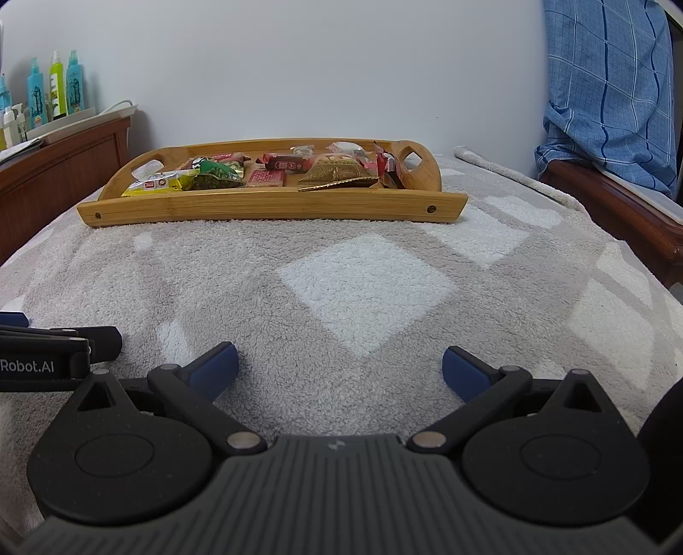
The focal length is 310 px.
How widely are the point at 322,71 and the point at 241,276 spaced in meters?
0.554

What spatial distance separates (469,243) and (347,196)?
0.105 meters

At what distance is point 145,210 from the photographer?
253 mm

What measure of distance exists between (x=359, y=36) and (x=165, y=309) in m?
0.627

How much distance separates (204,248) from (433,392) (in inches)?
7.42

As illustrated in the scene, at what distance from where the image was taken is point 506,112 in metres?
0.583

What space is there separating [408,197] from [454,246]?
0.055m

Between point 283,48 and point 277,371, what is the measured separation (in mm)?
648

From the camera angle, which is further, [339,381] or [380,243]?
[380,243]

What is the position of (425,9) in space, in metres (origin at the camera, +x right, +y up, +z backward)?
(0.181, 0.540, -0.472)

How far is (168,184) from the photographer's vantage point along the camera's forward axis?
280mm

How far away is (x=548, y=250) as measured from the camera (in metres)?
0.238

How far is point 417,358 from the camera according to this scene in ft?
0.503

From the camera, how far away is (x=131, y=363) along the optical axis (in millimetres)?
142

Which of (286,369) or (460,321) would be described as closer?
(286,369)

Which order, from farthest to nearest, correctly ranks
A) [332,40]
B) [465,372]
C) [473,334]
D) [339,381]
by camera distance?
1. [332,40]
2. [473,334]
3. [339,381]
4. [465,372]

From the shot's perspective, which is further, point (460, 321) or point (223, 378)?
point (460, 321)

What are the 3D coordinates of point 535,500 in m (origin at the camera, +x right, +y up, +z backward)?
(0.033, -0.038, -0.034)

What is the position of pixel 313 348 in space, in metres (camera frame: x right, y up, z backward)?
(-0.012, -0.039, -0.158)

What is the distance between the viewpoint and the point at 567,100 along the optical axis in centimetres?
46.9

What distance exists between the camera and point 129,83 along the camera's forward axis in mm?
553

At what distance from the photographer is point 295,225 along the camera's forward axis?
0.256 metres

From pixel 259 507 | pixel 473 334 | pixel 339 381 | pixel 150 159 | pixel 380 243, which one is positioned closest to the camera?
pixel 259 507
